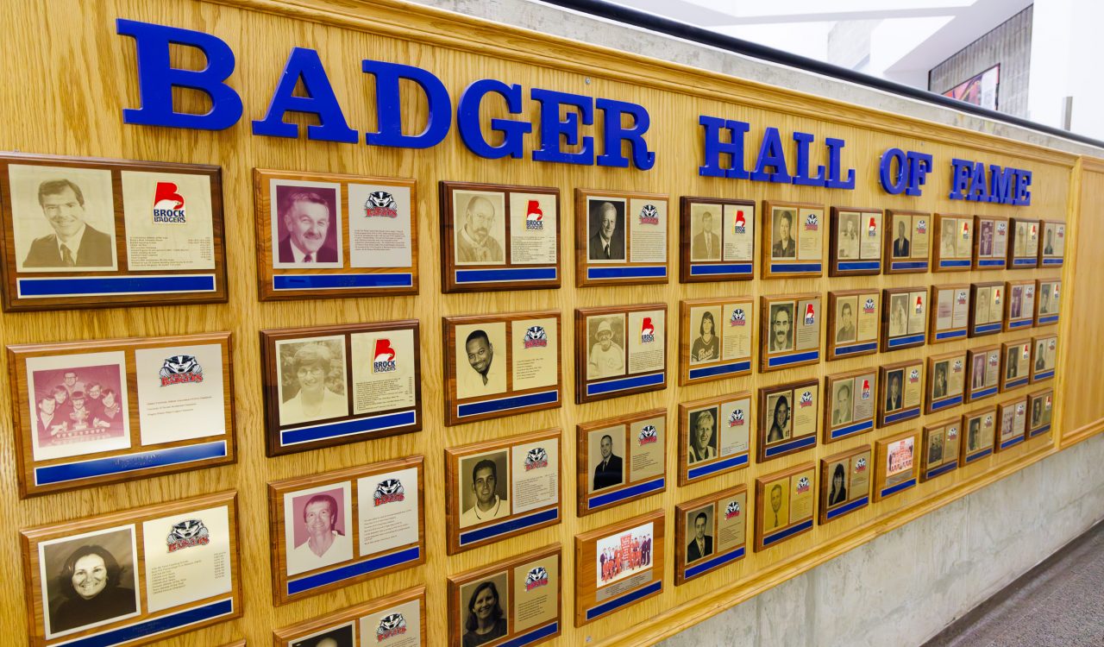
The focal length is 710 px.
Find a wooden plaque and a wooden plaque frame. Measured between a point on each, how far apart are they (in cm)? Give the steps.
Wooden plaque: pixel (121, 410), depth ≈ 120.6 cm
Wooden plaque frame: pixel (131, 386), depth ≈ 121.2 cm
Gap across the image ≈ 4.3 cm
Depth gap = 121.2 - 120.6 = 0.6 cm
Straight-line distance = √(gap across the image² + depth gap²) = √(4.3² + 0.6²) = 4.3 cm
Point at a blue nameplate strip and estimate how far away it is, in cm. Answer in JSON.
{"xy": [114, 285], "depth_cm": 118.2}
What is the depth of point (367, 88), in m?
1.390
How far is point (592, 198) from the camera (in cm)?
168.0
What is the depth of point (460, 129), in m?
1.498
